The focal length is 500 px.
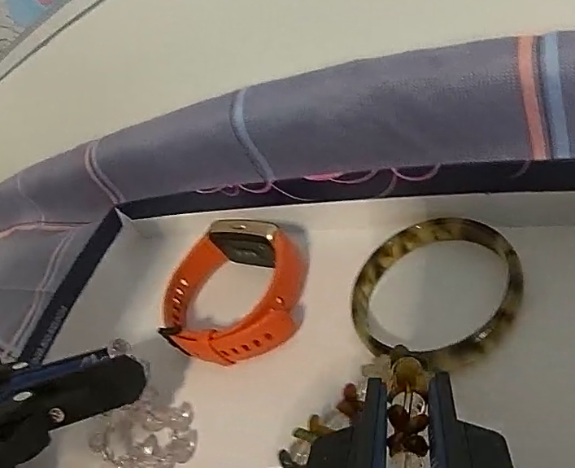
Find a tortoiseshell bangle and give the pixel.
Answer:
(438,289)

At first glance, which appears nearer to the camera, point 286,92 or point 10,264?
point 286,92

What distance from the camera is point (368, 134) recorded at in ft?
0.813

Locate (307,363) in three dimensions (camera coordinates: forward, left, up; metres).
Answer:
(0.179, -0.006, -0.047)

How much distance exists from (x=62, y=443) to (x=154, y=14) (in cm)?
24.8

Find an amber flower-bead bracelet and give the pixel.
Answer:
(410, 431)

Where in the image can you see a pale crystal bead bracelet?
[145,435]

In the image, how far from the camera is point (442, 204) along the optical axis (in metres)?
0.180

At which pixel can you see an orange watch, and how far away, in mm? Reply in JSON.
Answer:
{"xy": [239, 293], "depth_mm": 224}

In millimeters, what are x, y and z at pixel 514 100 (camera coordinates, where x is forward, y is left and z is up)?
(198, -97, 61)

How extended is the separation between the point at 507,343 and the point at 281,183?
117 millimetres

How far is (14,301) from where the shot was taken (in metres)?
0.368

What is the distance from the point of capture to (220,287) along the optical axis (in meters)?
0.233

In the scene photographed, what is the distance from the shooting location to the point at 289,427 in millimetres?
165

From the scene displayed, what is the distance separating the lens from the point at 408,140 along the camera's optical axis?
23.8 cm

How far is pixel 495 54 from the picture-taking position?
0.198 meters

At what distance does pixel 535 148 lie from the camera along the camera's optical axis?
208 millimetres

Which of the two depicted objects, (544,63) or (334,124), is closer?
(544,63)

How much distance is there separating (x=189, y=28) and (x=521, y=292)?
241 mm

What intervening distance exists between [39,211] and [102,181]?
15.0 cm

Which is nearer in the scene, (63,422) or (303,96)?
(63,422)
